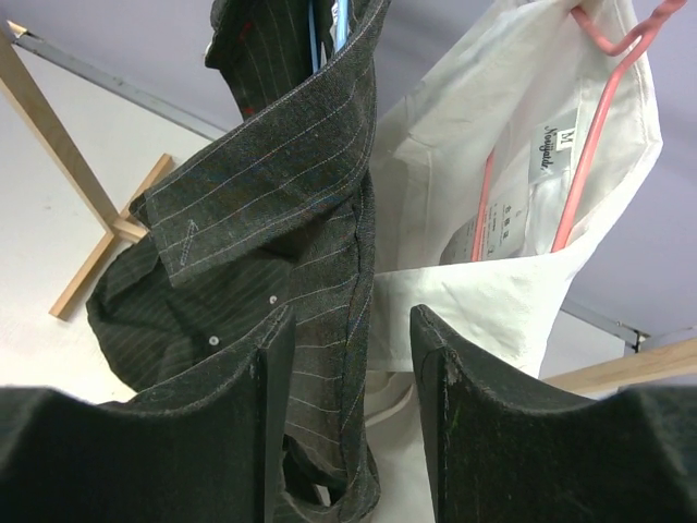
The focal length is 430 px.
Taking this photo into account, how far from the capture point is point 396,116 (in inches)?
10.49

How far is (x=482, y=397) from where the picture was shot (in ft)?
0.229

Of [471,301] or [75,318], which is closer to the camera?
[471,301]

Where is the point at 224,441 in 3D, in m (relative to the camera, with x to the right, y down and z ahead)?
(-0.021, 0.028, 0.068)

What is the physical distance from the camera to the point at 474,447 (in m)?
0.068

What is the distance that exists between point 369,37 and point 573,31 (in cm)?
11.8

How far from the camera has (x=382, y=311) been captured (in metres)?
0.202

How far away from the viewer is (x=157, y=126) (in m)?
0.678

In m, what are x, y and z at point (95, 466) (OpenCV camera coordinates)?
(-0.025, 0.019, 0.040)

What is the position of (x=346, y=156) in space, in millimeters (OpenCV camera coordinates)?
(-3, -36, 140)

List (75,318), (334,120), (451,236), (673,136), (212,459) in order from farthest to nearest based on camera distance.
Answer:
1. (75,318)
2. (673,136)
3. (451,236)
4. (334,120)
5. (212,459)

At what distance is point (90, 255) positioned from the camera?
22.07 inches

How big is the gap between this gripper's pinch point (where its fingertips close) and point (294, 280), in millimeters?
38

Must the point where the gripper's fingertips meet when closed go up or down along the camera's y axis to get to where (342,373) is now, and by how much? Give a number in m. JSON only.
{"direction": "down", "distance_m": 0.022}

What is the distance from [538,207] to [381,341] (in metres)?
0.097

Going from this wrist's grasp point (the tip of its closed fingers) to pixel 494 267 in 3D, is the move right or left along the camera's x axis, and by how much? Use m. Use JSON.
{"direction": "right", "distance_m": 0.052}

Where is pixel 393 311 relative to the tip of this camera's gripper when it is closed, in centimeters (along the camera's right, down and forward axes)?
(1.8, 0.4, 4.5)

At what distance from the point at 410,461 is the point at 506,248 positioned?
423 millimetres

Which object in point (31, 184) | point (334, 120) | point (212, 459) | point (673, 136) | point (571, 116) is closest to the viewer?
point (212, 459)

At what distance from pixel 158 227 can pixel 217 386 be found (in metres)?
0.121

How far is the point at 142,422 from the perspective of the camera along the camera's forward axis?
0.044m

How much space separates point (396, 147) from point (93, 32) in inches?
25.11

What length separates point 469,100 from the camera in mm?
234

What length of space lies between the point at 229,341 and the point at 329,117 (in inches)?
18.71

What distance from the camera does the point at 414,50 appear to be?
18.24 inches

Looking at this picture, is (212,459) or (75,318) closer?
(212,459)

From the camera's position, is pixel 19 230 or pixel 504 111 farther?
pixel 19 230
